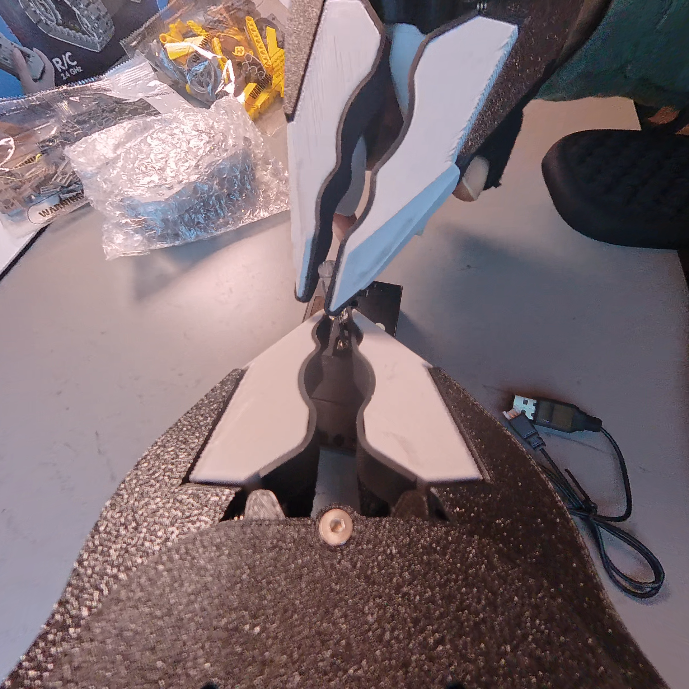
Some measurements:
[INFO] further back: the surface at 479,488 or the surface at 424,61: the surface at 424,61
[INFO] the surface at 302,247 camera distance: 11 cm
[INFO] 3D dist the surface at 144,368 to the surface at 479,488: 20 cm
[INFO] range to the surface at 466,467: 7 cm
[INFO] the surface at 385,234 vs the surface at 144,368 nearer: the surface at 385,234
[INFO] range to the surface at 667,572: 14 cm
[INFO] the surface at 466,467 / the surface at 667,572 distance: 17 cm
